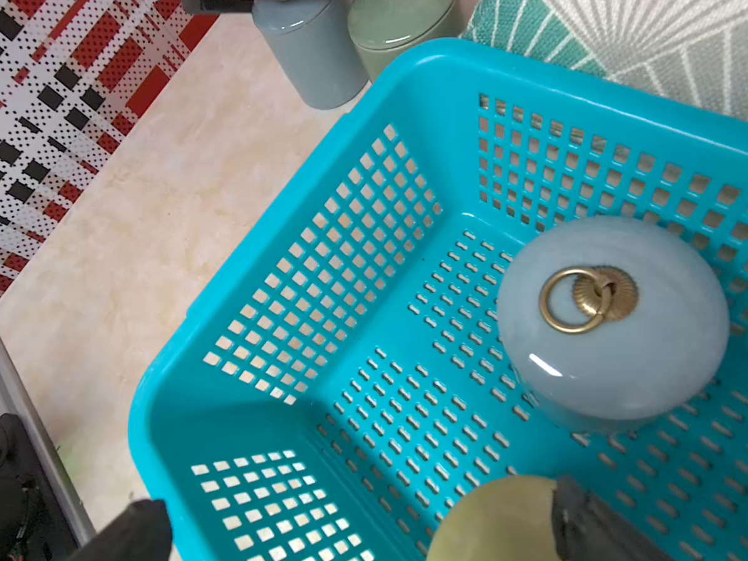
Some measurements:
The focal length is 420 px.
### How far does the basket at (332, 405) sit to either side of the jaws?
0.7 inches left

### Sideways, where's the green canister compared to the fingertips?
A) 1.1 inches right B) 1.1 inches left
A)

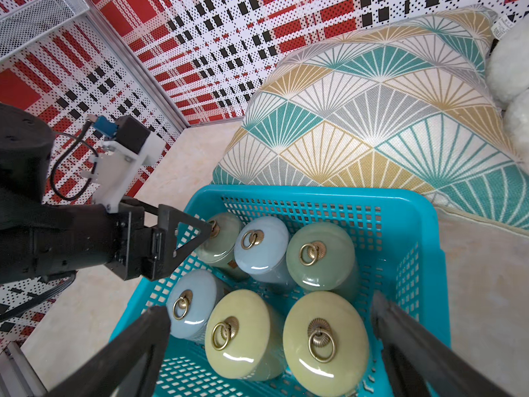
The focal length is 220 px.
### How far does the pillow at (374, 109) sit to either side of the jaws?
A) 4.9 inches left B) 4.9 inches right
B)

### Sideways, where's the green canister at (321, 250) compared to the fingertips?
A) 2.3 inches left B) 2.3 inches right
B)

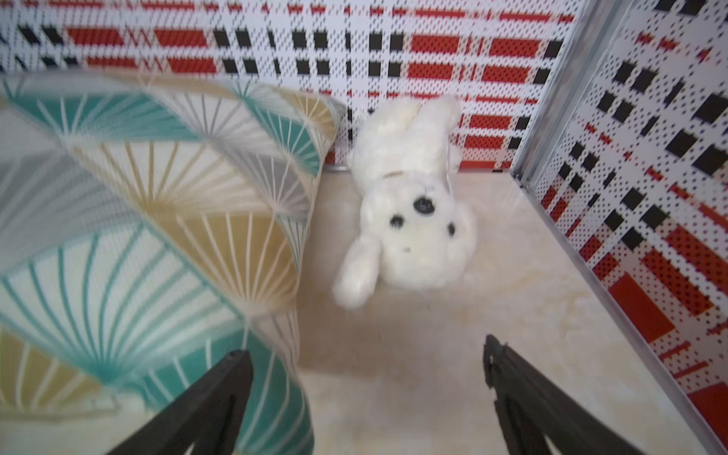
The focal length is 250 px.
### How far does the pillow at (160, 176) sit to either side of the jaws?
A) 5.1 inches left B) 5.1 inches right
A)

